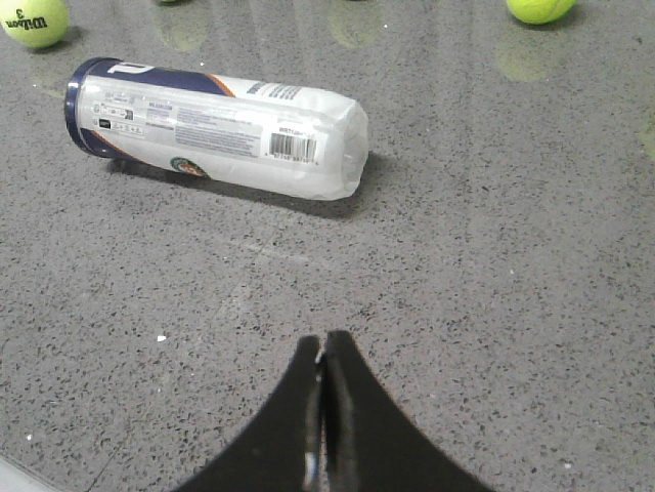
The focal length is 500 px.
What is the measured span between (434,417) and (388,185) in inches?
6.81

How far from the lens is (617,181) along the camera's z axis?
0.346 m

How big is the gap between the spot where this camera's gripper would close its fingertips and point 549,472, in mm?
163

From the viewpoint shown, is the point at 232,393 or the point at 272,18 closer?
the point at 232,393

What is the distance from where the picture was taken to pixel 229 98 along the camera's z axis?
0.333 meters

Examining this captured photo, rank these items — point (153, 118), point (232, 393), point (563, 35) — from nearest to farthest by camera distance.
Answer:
1. point (232, 393)
2. point (153, 118)
3. point (563, 35)

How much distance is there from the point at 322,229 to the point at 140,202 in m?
0.142

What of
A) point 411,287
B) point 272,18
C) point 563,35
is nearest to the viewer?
point 411,287

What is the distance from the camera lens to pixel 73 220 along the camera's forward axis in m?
0.370

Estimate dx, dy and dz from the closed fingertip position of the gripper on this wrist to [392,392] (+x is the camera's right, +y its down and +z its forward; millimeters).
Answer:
(32, 48, 141)

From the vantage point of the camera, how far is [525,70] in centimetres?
45.3

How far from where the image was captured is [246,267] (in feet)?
1.062

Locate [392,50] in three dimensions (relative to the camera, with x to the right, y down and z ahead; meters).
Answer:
(0.067, -0.181, 0.500)

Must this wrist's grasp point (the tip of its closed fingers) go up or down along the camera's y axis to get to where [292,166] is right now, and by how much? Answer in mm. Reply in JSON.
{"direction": "up", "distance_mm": 75}

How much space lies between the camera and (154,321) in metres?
0.301

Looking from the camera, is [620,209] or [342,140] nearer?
[342,140]

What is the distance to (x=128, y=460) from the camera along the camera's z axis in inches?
9.67

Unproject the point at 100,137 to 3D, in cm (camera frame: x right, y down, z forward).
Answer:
(-16.3, -7.0, 37.0)

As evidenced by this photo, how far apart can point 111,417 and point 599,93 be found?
42.5cm

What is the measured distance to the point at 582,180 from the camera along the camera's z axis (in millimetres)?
350

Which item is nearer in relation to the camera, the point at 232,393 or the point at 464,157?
the point at 232,393

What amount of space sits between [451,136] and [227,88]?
0.579 ft

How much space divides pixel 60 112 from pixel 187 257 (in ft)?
0.825

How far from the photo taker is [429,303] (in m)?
0.292

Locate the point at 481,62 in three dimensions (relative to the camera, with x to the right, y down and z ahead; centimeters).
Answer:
(14.6, -15.9, 47.1)

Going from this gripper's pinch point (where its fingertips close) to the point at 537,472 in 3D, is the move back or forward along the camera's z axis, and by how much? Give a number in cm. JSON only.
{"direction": "forward", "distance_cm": 10.9}

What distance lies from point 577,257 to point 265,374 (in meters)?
0.196
